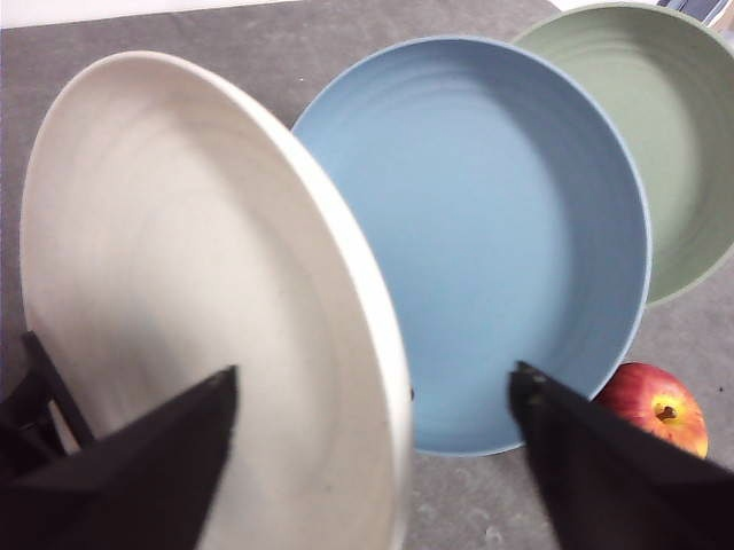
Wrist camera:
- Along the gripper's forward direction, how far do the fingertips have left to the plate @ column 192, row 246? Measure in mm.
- The plate @ column 192, row 246: 71 millimeters.
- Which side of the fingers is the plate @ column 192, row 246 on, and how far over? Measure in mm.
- Roughly 68 millimeters to the left.
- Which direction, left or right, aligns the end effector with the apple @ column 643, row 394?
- Confirmed: right.
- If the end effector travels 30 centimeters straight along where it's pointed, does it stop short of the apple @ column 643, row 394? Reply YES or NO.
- NO
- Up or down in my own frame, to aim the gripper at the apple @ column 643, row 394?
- Go down.
